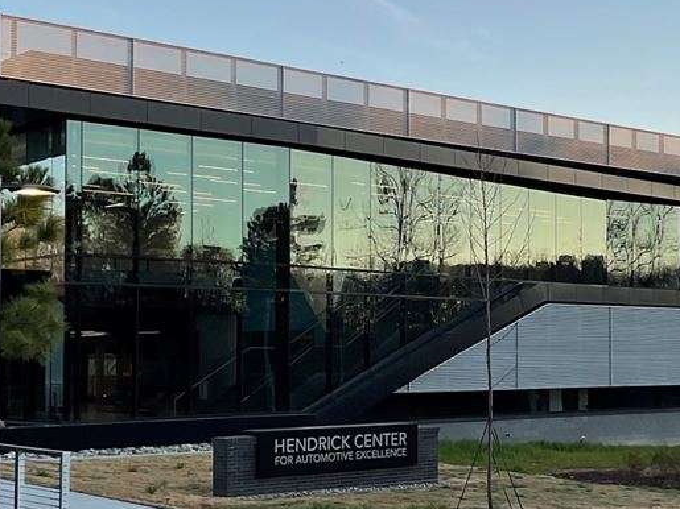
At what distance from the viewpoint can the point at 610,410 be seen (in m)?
41.2

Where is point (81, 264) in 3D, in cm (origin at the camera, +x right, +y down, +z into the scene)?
(-603, 25, 3077)

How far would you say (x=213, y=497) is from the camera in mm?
22023

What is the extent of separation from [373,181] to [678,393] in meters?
14.9

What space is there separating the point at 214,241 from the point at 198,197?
1203 millimetres

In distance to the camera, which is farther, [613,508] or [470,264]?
[470,264]

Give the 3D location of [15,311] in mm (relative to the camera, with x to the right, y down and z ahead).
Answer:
(-4883, 888, 19919)

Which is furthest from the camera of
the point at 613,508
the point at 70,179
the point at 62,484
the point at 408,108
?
the point at 408,108

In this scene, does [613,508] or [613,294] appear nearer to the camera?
[613,508]

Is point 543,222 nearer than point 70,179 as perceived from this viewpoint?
No

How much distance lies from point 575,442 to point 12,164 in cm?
2421

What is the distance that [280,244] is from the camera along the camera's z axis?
34111mm

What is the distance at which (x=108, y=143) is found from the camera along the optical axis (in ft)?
103

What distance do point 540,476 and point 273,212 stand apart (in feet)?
36.2

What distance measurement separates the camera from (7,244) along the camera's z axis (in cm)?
1942

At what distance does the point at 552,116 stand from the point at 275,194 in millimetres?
10781

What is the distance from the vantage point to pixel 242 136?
33.4m

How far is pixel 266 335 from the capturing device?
33.7m

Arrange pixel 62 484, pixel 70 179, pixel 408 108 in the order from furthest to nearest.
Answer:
pixel 408 108
pixel 70 179
pixel 62 484

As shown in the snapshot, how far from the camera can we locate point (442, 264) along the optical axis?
37.7 meters

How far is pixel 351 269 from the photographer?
117ft

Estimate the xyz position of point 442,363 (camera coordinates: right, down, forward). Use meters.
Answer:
(2.97, 3.14, 36.14)

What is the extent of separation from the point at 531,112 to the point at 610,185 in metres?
4.65
